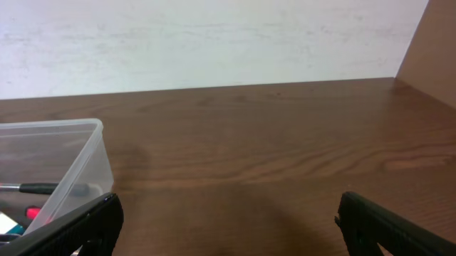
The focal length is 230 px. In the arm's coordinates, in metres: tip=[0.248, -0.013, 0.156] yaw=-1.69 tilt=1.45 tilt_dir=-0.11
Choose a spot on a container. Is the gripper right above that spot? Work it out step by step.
Container: at (53, 151)
Spot straight below the gripper: below the picture
Gap right in the picture ≈ -0.251 m
Gap up in the picture ≈ 0.192 m
Picture right, in the arm's axes = (cos(yaw), sin(yaw)) = (cos(-1.69), sin(-1.69)) = (-0.119, -0.993)
Picture up, in the arm's axes = (-sin(yaw), cos(yaw)) = (0.993, -0.119)
Move = gap right × picture right + gap up × picture up = -0.251 × (-0.119, -0.993) + 0.192 × (0.993, -0.119) = (0.221, 0.226) m
Target = tip + move = (0.248, -0.013) + (0.221, 0.226) = (0.469, 0.213) m
Distance to move = √(0.221² + 0.226²) = 0.316 m
Lined up (within 0.02 m)? 0.316 ≥ 0.02, so no
